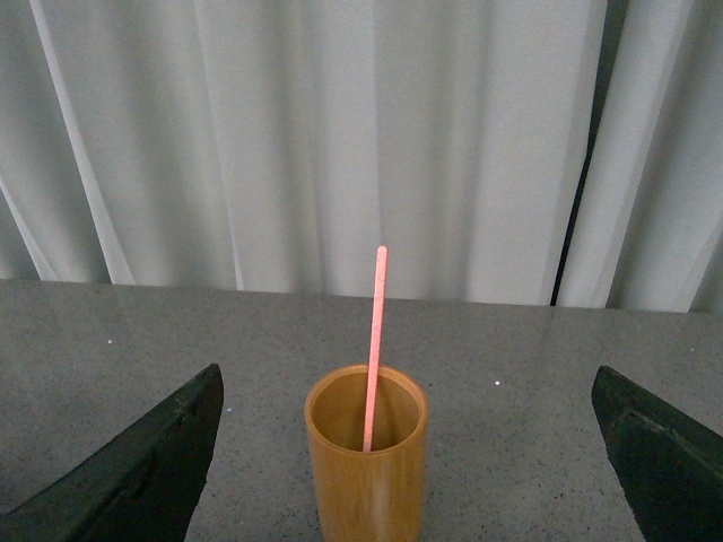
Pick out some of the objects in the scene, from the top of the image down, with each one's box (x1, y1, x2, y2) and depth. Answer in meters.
1. white curtain: [0, 0, 723, 311]; 0.552 m
2. pink straw: [363, 245, 387, 452]; 0.300 m
3. orange cup: [305, 365, 428, 542]; 0.275 m

